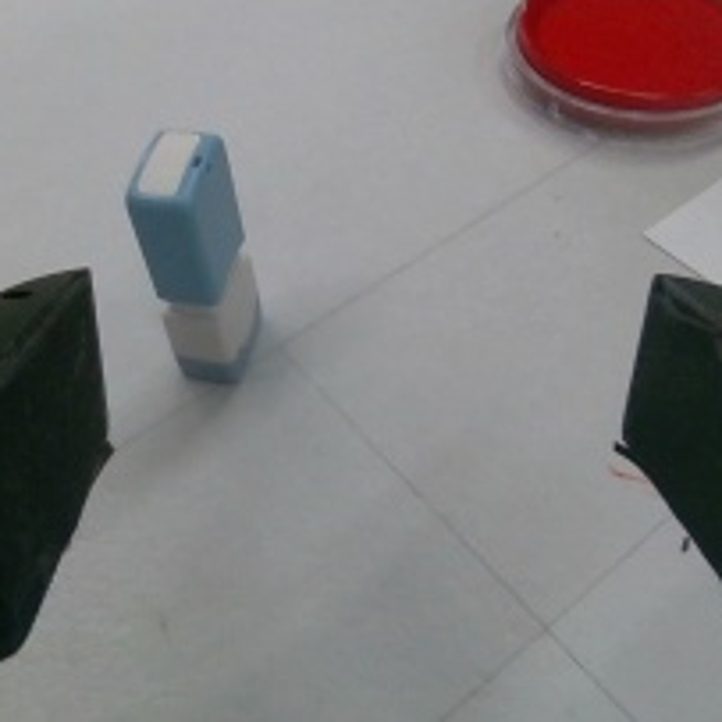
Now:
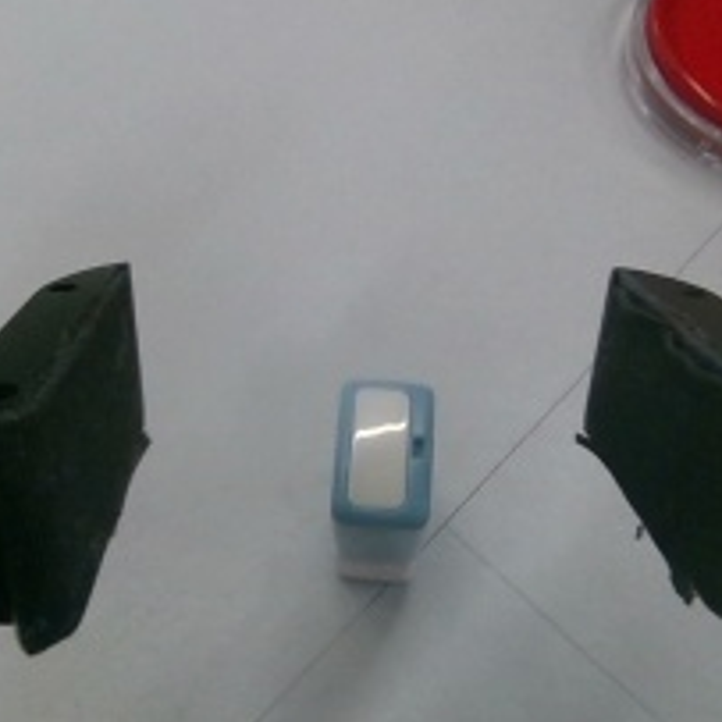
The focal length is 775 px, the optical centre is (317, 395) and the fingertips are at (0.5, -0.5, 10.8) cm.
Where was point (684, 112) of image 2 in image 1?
[538, 81]
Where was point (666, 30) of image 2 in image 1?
[531, 29]
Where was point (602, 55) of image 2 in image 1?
[486, 55]
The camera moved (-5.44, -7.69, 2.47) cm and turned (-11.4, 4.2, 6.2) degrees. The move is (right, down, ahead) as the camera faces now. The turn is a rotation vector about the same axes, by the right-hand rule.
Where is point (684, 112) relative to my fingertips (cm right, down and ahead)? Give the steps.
Match in image 1: (538, 81)
Lens distortion: small
Corrected for the turn = (538, 81) rotated by (11.4, -4.2, -6.2) degrees = (452, -131)
Shift in y = -131 - 112 = -243 px
Pixels from centre = -131 - 395 = -526 px
Depth = (focal length × move down - pixels from centre × move ahead) / shift = (775 × (-7.69) - (-526) × 2.47) / (-243) = (-5959.75 - (-1299.22)) / (-243) = -4660.53 / (-243) = 19.2 cm
Right of the camera = (x - centre x) × depth / focal length = (684 - 317) × 19.2 / 775 = 9.1 cm
Down from the camera = (y - centre y) × depth / focal length = (112 - 395) × 19.2 / 775 = -7.0 cm
From the fingertips = (right, down, depth) - fingertips = (9.1, -7.0, 19.2) - (0.5, -0.5, 10.8) = (8.6, -6.5, 8.4) cm
Between the fingers? no
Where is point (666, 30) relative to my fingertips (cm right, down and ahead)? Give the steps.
Match in image 1: (531, 29)
Lens distortion: small
Corrected for the turn = (531, 29) rotated by (11.4, -4.2, -6.2) degrees = (440, -195)
Shift in x = 440 - 666 = -226 px
Pixels from centre = 440 - 317 = 123 px
Depth = (focal length × move right - pixels from centre × move ahead) / shift = (775 × (-5.44) - 123 × 2.47) / (-226) = (-4216 - 303.81) / (-226) = -4519.81 / (-226) = 20.0 cm
Right of the camera = (x - centre x) × depth / focal length = (666 - 317) × 20.0 / 775 = 9.0 cm
Down from the camera = (y - centre y) × depth / focal length = (30 - 395) × 20.0 / 775 = -9.4 cm
From the fingertips = (right, down, depth) - fingertips = (9.0, -9.4, 20.0) - (0.5, -0.5, 10.8) = (8.5, -8.9, 9.2) cm
Between the fingers? no
